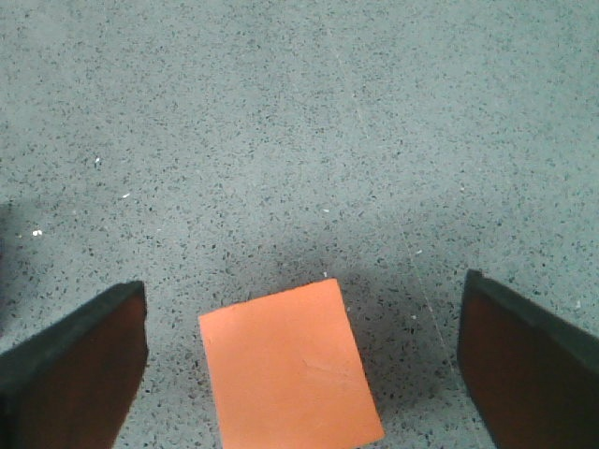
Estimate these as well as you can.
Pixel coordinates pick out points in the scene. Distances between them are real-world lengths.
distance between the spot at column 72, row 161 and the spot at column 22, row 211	4.1 cm
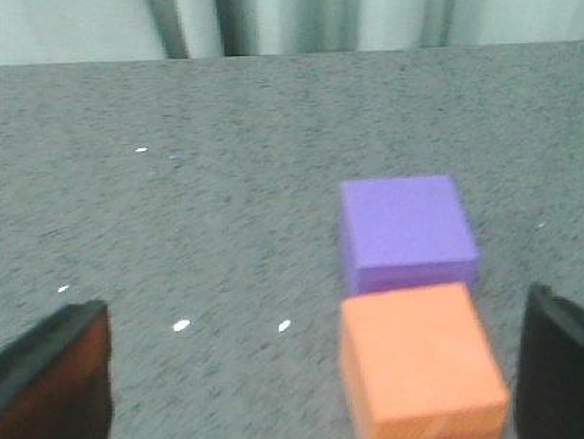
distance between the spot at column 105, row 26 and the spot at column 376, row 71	21.4 cm
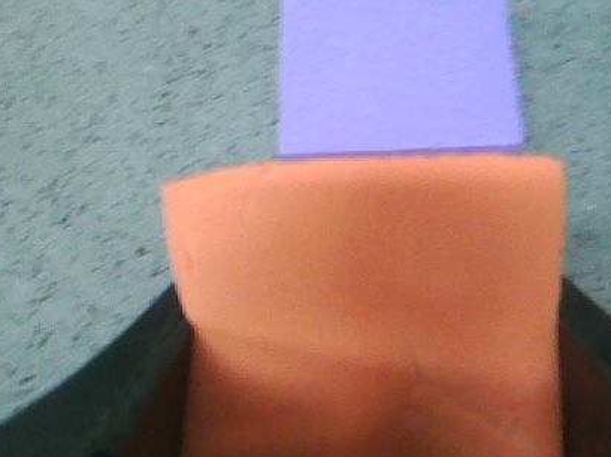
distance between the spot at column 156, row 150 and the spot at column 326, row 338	16.4 cm
